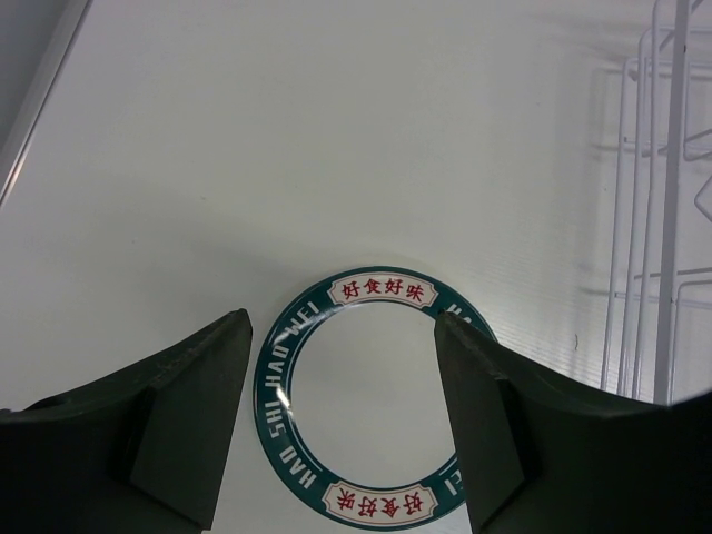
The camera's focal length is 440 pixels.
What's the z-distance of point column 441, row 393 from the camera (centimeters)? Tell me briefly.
The distance between the lens and point column 441, row 393 is 31.0cm.
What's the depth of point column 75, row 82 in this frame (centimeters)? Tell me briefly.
Measured from the camera, point column 75, row 82 is 36.8cm away.
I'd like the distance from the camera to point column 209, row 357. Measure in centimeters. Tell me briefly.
The distance between the lens and point column 209, row 357 is 10.9cm.
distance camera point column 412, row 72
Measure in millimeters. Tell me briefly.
The estimated depth of point column 412, row 72 from the camera is 348mm.
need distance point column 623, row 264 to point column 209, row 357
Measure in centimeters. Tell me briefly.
The Euclidean distance from point column 623, row 264 to point column 209, row 357 measures 31.2cm.
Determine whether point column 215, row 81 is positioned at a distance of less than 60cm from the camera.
yep
